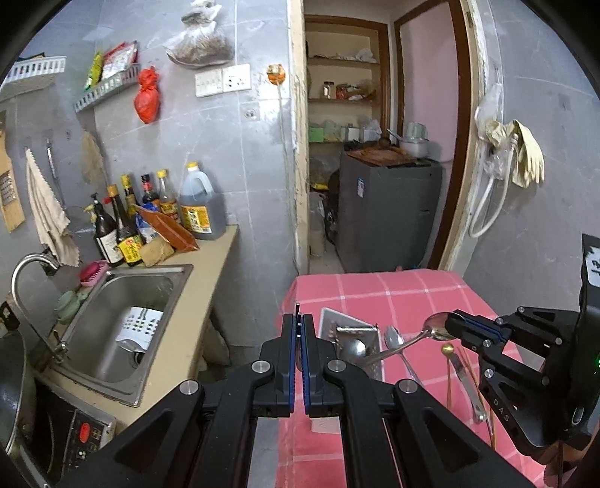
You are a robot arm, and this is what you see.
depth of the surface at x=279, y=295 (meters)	1.013
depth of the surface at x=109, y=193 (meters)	0.493
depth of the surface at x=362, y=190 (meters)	1.180
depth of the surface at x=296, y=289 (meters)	0.553
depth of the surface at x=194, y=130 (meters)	0.599
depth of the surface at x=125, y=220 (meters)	0.561
